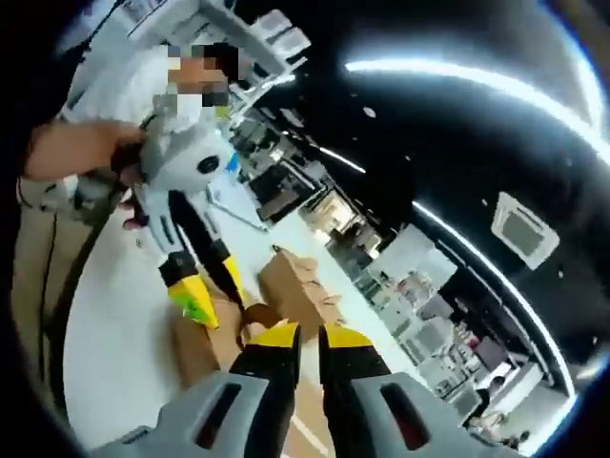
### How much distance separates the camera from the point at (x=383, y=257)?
Roughly 509.0 cm.

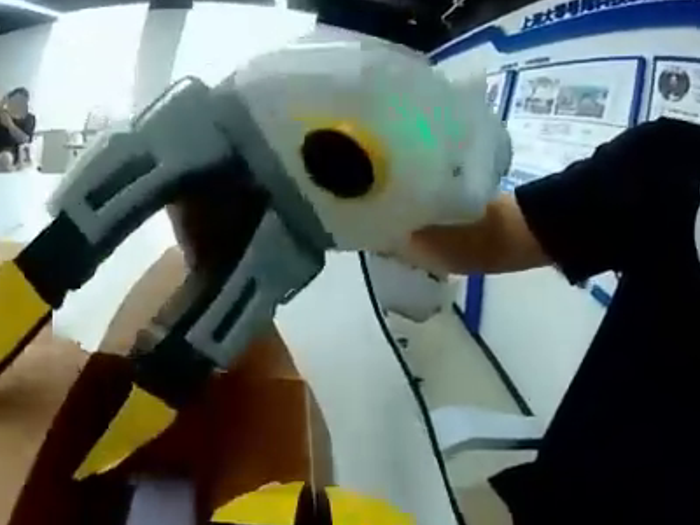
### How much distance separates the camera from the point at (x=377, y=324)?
Roughly 41.8 cm.

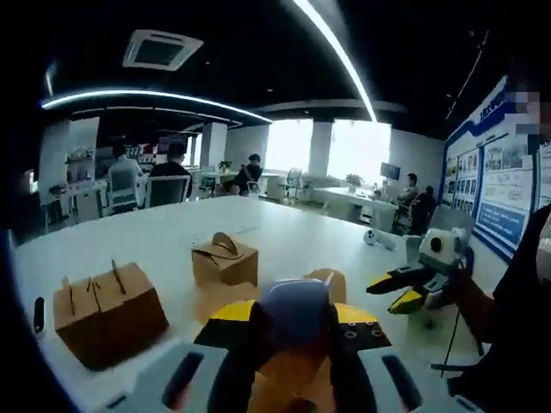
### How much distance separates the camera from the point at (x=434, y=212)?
Roughly 126.4 cm.

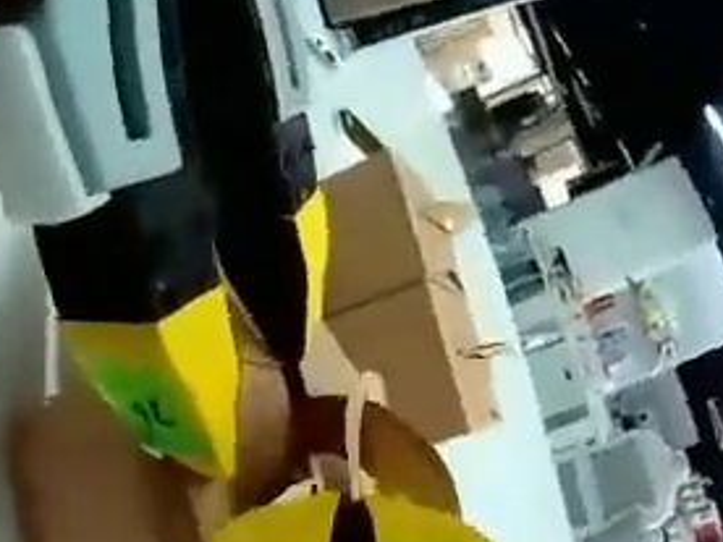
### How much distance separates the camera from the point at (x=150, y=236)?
Roughly 8.4 cm.

